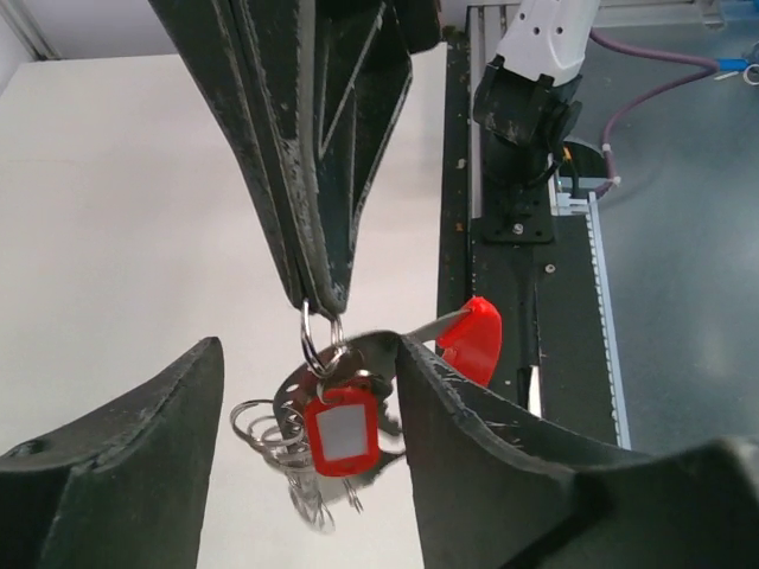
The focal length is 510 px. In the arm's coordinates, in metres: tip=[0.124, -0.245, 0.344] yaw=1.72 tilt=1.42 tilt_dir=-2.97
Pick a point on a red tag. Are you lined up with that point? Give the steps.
Red tag: pixel (342, 420)
Where the gripper would land if it went straight down: (309, 347)
Error right in the picture ~ 0.009 m
Error up in the picture ~ -0.021 m
Picture right, in the arm's axes = (cos(yaw), sin(yaw)) = (cos(1.72), sin(1.72)) = (-0.149, 0.989)
Picture up, in the arm's axes = (-sin(yaw), cos(yaw)) = (-0.989, -0.149)
Move = error right * picture right + error up * picture up = 0.009 * (-0.149, 0.989) + (-0.021) * (-0.989, -0.149) = (0.019, 0.012) m
Target = tip + move = (0.124, -0.245) + (0.019, 0.012) = (0.143, -0.233) m
Distance to move = sqrt(0.019**2 + 0.012**2) = 0.022 m
Lined up (within 0.02 m)? 0.022 >= 0.02, so no
